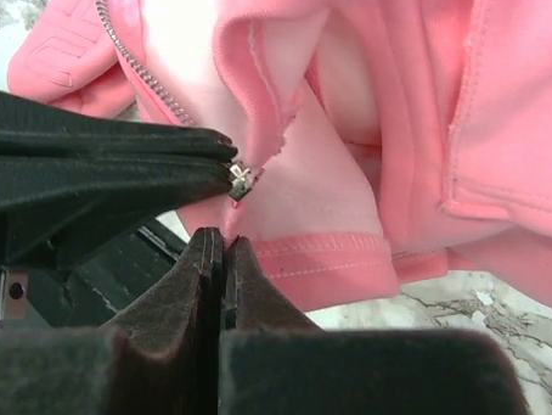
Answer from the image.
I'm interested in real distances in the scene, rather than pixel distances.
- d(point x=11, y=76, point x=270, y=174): 12 in
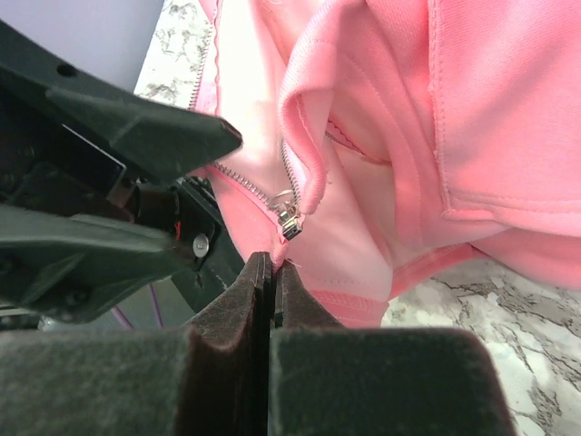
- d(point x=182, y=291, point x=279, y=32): 14 in
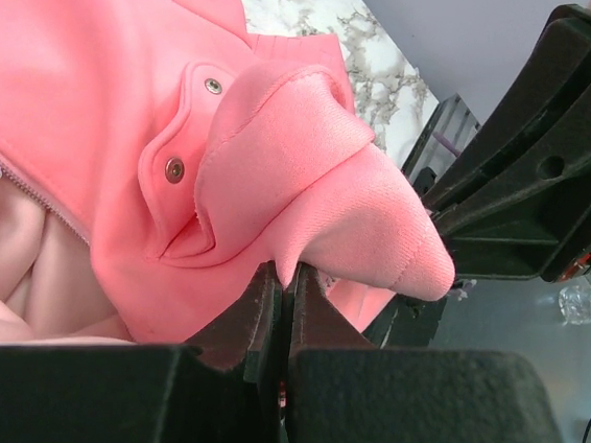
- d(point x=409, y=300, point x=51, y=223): 14 in
